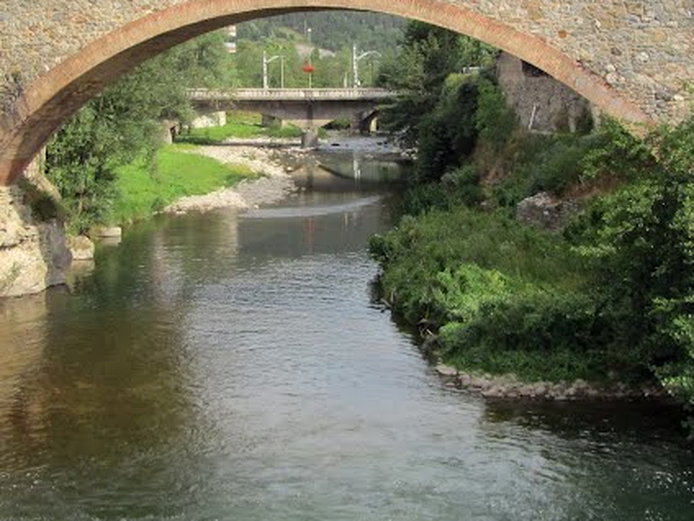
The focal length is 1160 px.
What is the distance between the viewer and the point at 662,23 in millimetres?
18098

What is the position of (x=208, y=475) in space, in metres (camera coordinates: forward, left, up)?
(12.76, 1.48, -2.29)

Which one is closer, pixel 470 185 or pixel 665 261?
pixel 665 261

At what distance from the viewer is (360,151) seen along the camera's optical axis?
58205 mm

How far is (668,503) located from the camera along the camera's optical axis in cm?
1160

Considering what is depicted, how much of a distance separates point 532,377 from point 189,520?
18.4 ft

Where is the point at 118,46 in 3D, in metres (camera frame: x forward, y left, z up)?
(20.31, 4.03, 3.78)

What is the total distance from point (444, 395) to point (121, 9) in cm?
940

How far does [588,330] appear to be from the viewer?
15.6 meters

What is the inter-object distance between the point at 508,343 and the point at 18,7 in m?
10.8

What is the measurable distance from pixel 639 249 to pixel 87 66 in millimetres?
10865

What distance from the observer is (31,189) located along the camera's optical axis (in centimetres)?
2369

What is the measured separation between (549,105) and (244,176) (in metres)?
17.8

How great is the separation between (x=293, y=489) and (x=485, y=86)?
2482 centimetres

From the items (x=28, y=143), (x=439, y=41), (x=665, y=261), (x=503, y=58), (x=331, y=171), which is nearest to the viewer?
(x=665, y=261)

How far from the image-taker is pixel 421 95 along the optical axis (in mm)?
42791

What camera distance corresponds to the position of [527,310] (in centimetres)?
1641

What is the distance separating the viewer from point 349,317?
20.4 m

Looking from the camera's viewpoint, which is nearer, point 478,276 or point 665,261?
point 665,261

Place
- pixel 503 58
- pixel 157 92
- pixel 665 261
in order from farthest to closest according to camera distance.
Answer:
1. pixel 503 58
2. pixel 157 92
3. pixel 665 261

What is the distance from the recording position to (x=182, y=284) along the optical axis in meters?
23.3

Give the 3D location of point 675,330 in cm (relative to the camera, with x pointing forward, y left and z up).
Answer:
(1337, -376, -78)

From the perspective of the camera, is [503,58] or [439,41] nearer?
[503,58]
